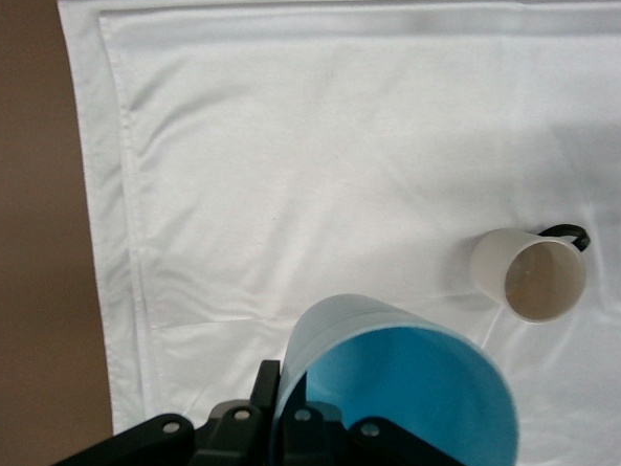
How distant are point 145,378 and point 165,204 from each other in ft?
0.723

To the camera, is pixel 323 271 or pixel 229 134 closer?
pixel 229 134

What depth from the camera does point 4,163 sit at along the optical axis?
450 mm

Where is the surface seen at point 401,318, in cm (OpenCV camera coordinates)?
(3.2, 3.0, 14.3)

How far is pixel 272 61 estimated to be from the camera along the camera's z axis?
45.1 centimetres

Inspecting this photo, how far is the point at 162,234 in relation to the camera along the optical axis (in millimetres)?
473

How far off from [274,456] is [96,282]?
1.429 ft

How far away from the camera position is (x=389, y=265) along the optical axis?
0.498m

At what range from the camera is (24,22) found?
1.412 ft

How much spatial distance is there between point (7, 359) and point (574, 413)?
74.1 centimetres

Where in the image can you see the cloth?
[283,143]

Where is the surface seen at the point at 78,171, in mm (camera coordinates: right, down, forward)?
(-264, -70, 457)

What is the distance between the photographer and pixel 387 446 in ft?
0.333

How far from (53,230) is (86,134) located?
0.118 meters

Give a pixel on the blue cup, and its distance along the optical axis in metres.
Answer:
(399, 395), 0.189 metres

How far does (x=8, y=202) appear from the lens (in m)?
0.457

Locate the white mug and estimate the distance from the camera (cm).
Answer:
(531, 274), 49.5 cm

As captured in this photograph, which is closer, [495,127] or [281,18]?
[281,18]

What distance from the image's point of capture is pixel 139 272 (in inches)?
18.81

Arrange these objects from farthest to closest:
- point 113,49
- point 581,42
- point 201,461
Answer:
point 581,42 → point 113,49 → point 201,461
